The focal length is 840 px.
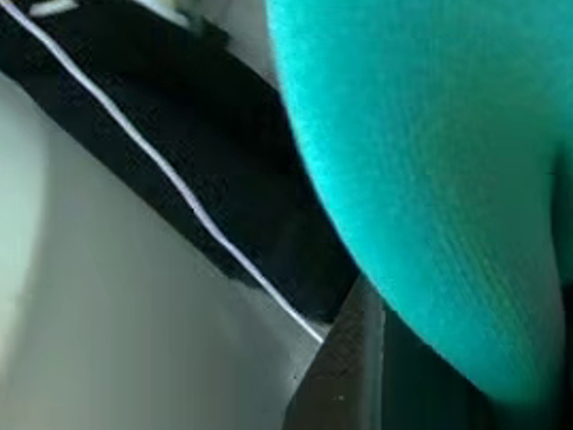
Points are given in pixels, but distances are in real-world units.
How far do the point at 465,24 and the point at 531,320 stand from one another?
0.074 ft

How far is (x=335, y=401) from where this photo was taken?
6.3 centimetres

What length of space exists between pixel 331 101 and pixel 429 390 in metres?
0.022

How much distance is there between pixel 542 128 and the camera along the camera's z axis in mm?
59

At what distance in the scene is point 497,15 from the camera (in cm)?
5.5

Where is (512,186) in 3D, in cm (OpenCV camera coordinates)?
(1.6, -0.2, 5.9)

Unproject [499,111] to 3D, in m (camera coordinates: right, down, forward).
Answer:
(0.015, -0.007, 0.058)

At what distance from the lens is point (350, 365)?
0.210ft

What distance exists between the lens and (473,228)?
0.059 metres

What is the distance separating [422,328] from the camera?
63mm

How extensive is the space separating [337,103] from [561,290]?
23mm

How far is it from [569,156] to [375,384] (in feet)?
0.072

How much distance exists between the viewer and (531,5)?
0.055m

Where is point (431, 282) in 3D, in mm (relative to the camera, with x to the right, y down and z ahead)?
(11, 5, 61)

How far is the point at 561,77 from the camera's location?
5.8 centimetres

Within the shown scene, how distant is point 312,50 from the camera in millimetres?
57
